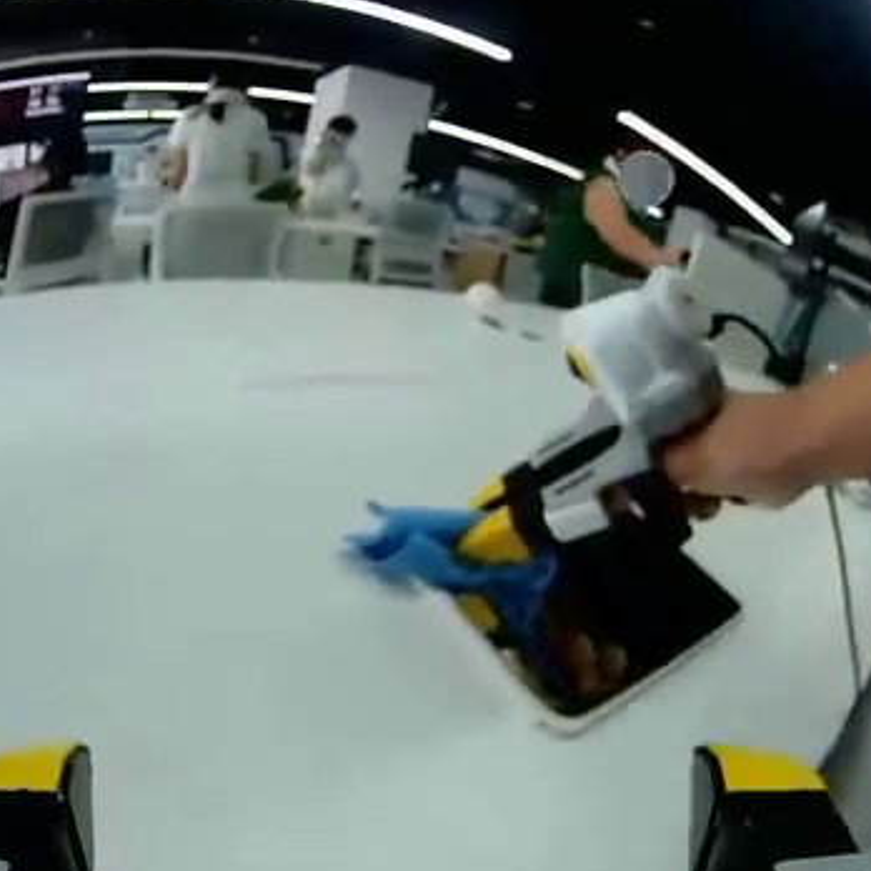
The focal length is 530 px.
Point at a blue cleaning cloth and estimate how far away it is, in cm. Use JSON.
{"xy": [411, 549], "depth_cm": 30.5}
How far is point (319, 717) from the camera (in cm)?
23.1
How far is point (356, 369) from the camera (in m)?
0.623
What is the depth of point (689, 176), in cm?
442.0
